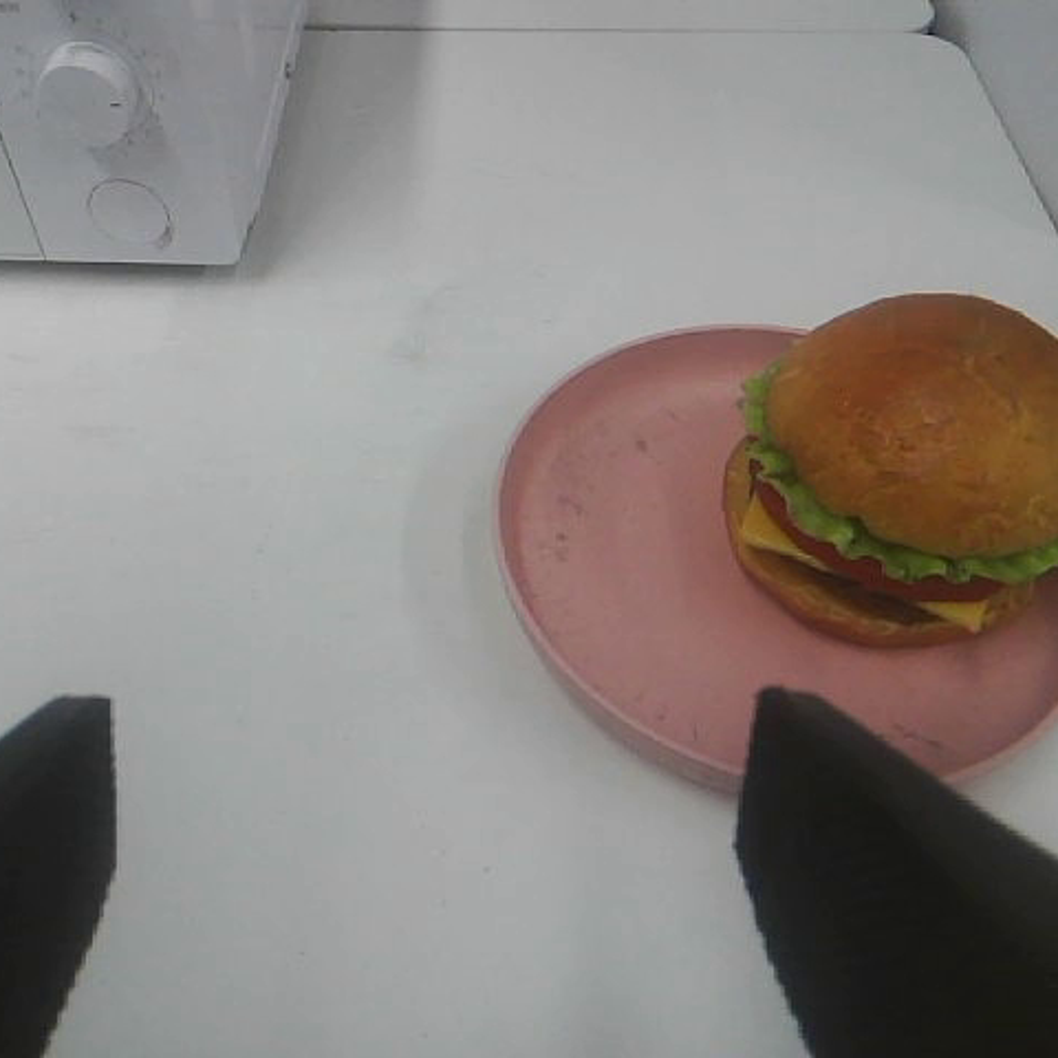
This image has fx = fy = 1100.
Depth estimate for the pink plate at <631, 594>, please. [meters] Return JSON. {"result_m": 0.411}
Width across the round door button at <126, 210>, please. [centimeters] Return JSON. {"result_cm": 3.5}
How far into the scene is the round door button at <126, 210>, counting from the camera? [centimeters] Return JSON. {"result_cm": 49.7}
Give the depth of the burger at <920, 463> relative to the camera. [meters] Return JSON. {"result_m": 0.339}
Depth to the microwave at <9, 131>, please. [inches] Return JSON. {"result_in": 18.5}
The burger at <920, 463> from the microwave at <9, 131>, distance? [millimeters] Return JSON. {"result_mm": 380}
